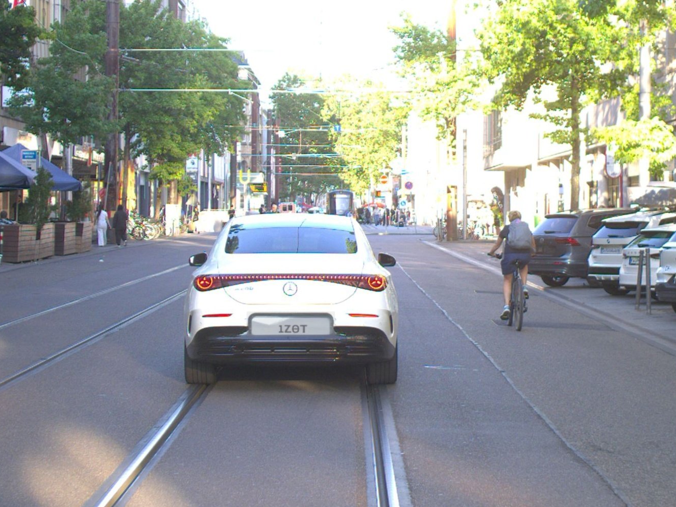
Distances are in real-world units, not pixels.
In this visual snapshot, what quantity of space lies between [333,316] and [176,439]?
2.54m

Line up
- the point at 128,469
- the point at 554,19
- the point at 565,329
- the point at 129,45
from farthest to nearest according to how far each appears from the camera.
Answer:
1. the point at 129,45
2. the point at 554,19
3. the point at 565,329
4. the point at 128,469

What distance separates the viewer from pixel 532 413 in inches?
524

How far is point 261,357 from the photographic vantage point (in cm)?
1389

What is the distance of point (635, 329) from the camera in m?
24.0

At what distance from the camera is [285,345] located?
45.0 feet

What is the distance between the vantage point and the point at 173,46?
221 feet

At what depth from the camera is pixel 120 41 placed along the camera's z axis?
59.8m

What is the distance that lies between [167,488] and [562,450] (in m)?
3.01

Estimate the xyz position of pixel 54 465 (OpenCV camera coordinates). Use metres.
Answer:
(-1.68, 1.25, 10.38)

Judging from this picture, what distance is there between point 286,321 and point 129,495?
4.48 metres

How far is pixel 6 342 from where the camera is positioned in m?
19.4

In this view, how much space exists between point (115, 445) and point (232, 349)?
9.09 ft

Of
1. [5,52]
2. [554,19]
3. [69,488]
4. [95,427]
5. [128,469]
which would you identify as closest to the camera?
[69,488]

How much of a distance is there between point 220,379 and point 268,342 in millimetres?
856

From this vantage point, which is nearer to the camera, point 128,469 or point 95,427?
point 128,469

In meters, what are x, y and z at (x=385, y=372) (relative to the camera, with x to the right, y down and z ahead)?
(0.39, 0.98, 14.51)

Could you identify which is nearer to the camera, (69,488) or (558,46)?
(69,488)

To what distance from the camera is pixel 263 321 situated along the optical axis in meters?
13.8

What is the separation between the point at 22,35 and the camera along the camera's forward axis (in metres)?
43.4

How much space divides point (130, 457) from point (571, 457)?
277cm

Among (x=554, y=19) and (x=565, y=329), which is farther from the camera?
(x=554, y=19)

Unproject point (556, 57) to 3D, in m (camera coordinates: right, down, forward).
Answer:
(5.32, -4.72, 42.42)
